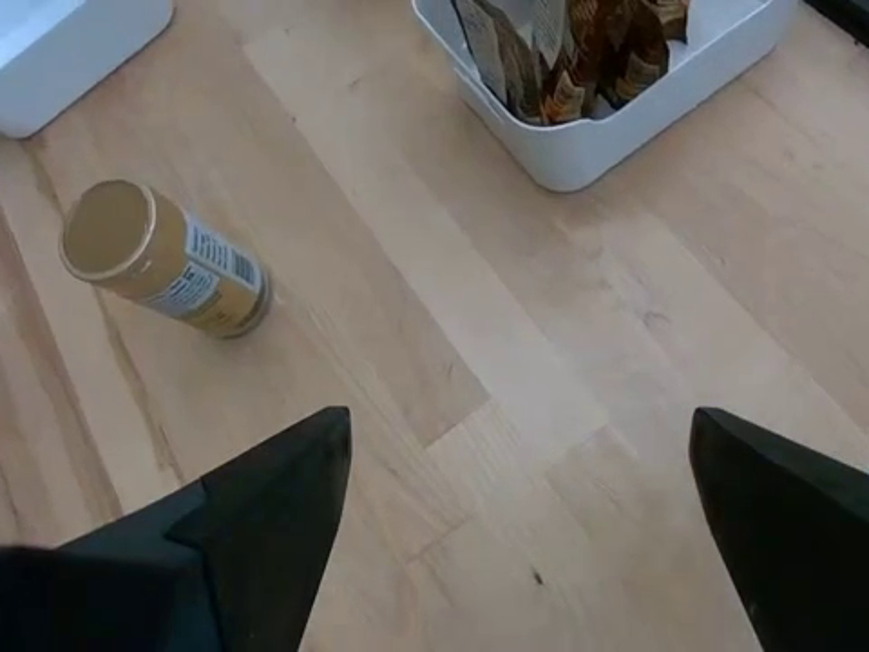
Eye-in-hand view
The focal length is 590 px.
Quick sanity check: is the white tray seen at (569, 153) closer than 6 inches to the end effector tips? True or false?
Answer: false
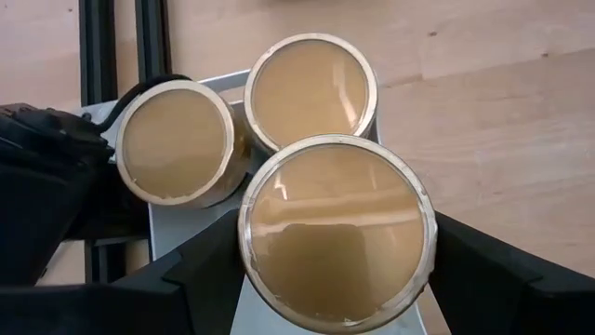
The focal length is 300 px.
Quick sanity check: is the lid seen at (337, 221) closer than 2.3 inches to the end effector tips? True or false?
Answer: true
